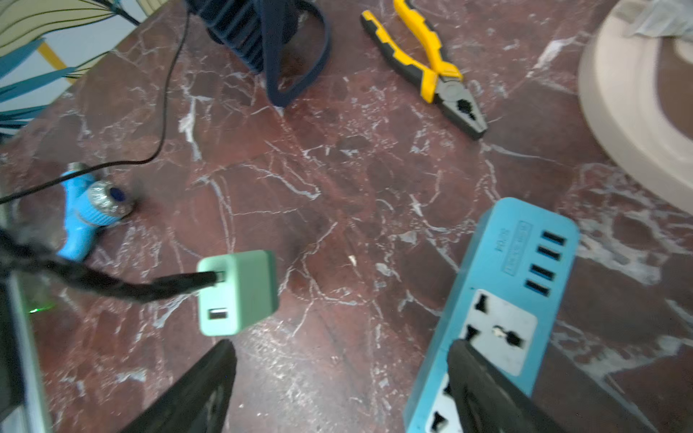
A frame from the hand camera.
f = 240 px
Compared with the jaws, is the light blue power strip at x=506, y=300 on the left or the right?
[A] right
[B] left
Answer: A
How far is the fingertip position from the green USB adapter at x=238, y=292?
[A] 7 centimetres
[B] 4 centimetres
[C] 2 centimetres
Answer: A
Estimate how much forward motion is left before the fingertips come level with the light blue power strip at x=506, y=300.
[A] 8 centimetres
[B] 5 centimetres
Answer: B
